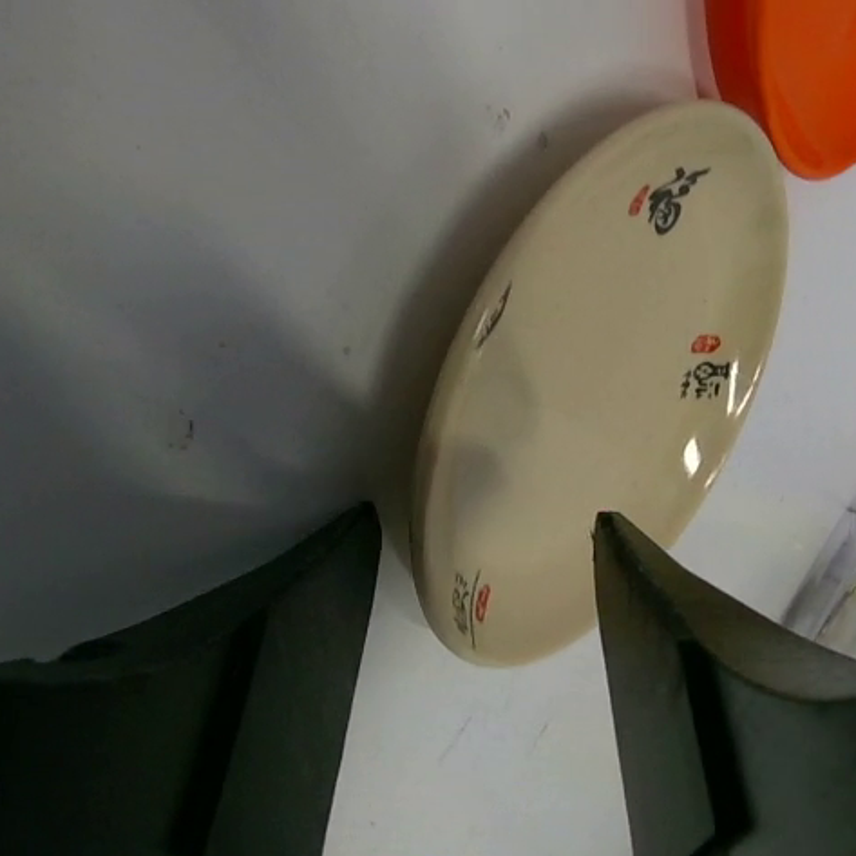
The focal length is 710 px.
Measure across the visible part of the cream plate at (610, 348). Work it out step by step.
Physical size ≈ 14.3 cm
Opposite edges: (456, 651), (739, 113)
Apparent size = √((739 - 456)² + (651 - 113)²) = 608 px
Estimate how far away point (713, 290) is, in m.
0.215
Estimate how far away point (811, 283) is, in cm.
29.2
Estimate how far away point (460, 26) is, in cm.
11.8
